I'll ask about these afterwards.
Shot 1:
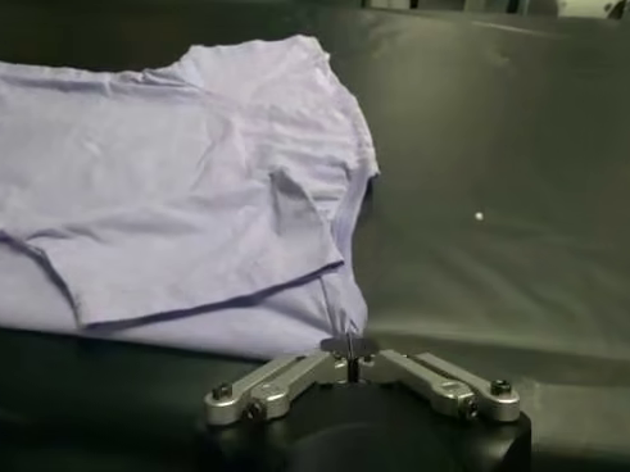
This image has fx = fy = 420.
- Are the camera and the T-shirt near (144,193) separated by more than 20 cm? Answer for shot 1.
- yes
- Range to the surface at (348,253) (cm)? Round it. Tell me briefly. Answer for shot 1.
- It's about 28 cm away.
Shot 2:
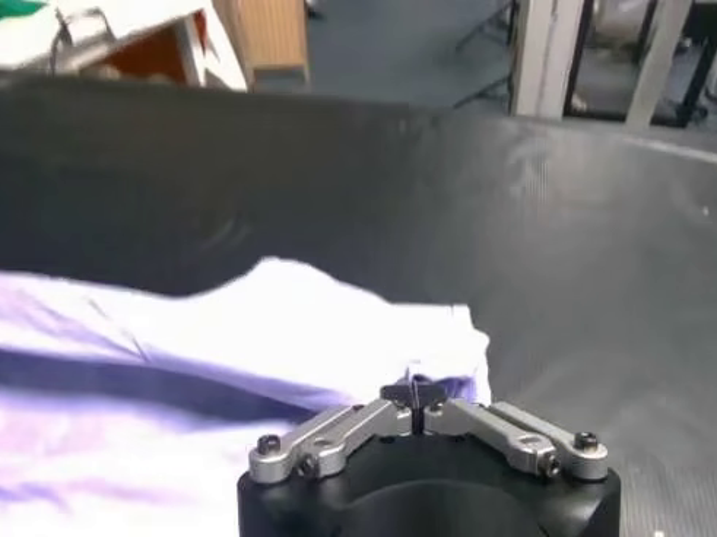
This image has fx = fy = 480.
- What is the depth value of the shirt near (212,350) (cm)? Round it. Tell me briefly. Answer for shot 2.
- The shirt near (212,350) sits about 25 cm away.
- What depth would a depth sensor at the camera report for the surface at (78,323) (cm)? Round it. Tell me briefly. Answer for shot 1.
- About 25 cm from the camera.
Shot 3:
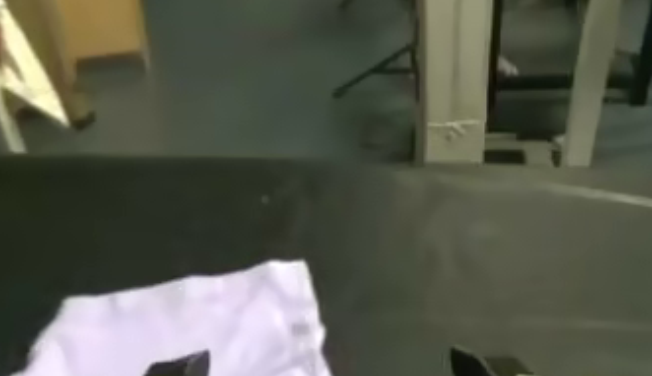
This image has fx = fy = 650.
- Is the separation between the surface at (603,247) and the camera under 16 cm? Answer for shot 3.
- no
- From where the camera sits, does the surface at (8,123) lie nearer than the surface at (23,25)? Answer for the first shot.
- yes
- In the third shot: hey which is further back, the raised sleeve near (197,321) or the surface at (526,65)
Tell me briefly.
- The surface at (526,65) is the farther one.
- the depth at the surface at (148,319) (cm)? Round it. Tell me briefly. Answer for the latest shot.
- I'd estimate 38 cm.
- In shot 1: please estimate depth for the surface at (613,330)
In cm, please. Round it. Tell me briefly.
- Roughly 24 cm from the viewpoint.
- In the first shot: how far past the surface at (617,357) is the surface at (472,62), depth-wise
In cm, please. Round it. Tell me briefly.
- It's 24 cm deeper.
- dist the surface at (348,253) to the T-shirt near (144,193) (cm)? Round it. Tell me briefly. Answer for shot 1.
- The distance is about 16 cm.
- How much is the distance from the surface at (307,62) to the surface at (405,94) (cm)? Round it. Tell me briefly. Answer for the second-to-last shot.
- approx 57 cm
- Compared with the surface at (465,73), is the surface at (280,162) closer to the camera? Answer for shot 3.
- yes
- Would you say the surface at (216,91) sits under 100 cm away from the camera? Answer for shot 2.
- yes
